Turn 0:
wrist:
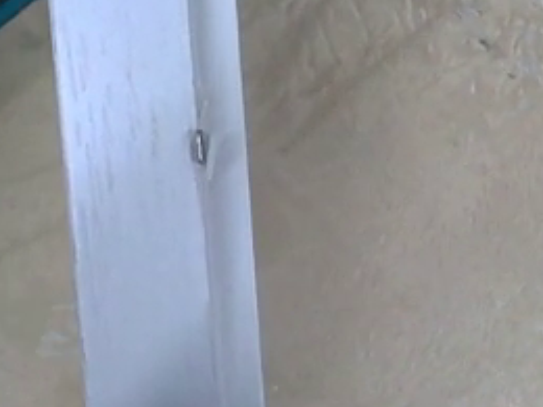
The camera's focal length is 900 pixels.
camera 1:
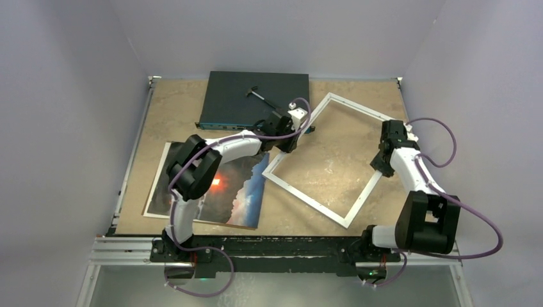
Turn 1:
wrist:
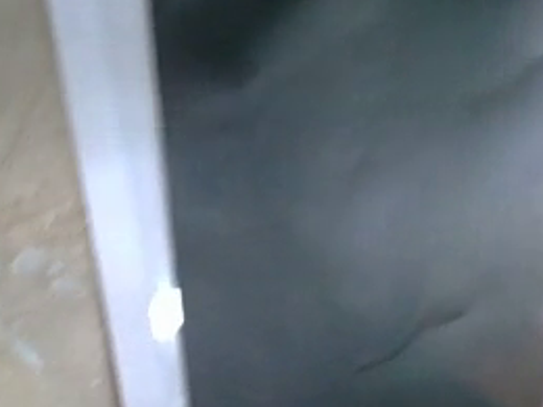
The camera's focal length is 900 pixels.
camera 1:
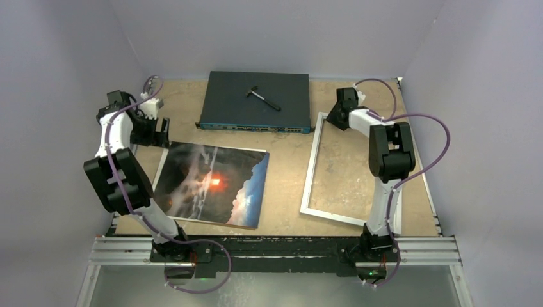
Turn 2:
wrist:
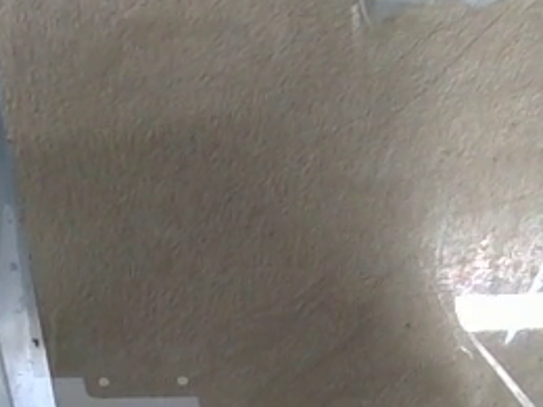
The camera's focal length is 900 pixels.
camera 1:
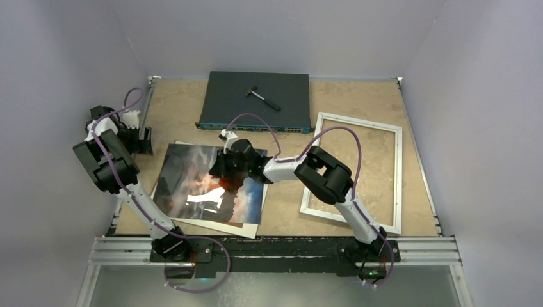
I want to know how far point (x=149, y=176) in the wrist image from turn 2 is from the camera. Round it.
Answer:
13 cm
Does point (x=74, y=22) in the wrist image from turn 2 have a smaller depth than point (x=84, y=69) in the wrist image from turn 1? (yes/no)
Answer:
Yes
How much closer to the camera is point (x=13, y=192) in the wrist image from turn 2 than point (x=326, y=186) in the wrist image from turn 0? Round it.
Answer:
6 cm
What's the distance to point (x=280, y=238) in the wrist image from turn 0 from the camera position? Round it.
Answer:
19 cm
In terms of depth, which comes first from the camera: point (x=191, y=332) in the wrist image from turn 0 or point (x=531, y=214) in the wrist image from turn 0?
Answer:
Point (x=191, y=332) in the wrist image from turn 0
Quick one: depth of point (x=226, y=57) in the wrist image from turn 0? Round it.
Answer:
12 cm
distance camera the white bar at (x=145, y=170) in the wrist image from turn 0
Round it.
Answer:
11 cm
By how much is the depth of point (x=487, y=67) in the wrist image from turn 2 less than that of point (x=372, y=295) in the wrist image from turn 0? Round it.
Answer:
6 cm
